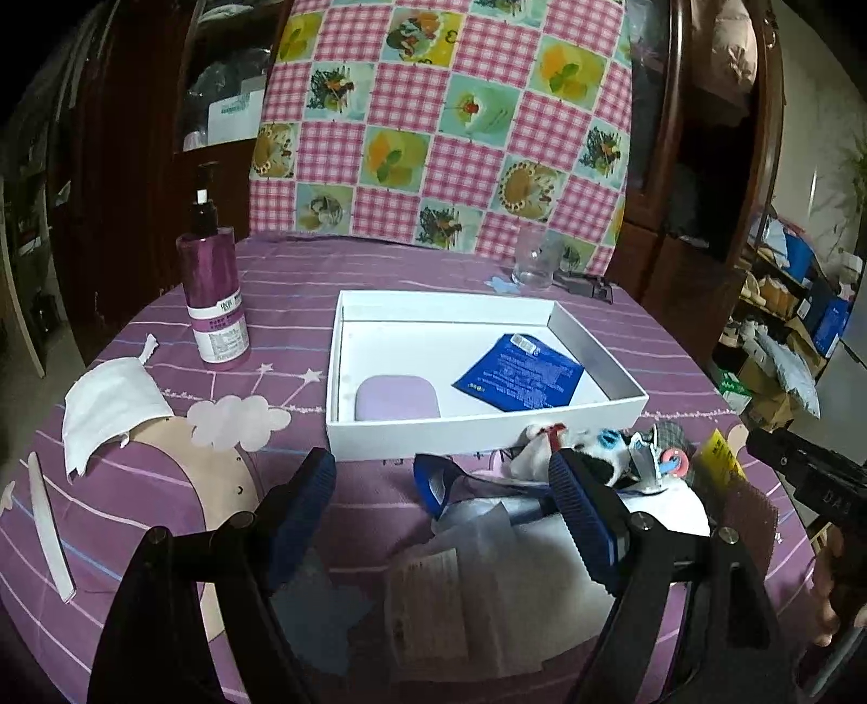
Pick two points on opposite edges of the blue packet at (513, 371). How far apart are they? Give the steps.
True size ~ 9.7 cm
Edge pixels: (482, 357), (571, 398)
Size in pixels = sqrt((571 - 482)**2 + (398 - 357)**2) = 98 px
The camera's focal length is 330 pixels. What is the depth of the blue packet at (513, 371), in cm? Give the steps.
Depth = focal length * true size / size in pixels = 330 * 9.7 / 98 = 32.7 cm
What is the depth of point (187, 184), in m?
0.512
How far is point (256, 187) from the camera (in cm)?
52.5
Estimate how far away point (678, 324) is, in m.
0.719
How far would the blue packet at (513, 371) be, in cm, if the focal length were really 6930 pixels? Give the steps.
Depth = focal length * true size / size in pixels = 6930 * 9.7 / 98 = 685.9 cm
